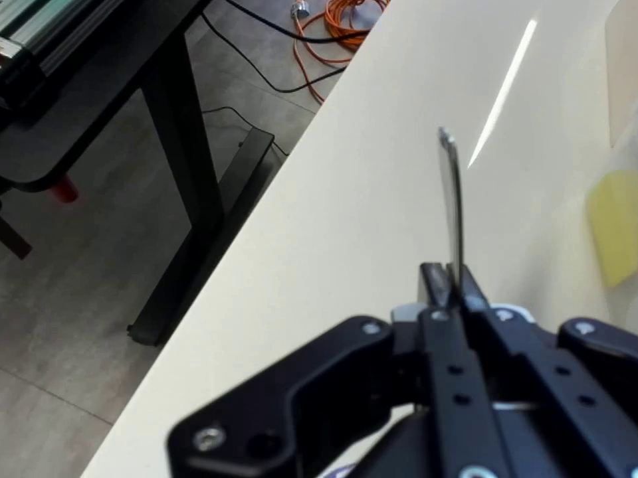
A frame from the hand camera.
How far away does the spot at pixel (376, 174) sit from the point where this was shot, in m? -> Estimated at 0.283 m.
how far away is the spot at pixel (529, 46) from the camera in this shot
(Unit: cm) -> Its depth is about 34.2 cm.
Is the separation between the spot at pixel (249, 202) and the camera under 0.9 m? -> No
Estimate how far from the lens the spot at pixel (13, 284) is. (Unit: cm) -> 112.0 cm, roughly.
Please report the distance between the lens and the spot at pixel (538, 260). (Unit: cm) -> Its depth is about 26.6 cm.
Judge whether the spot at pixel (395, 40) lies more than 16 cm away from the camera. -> Yes
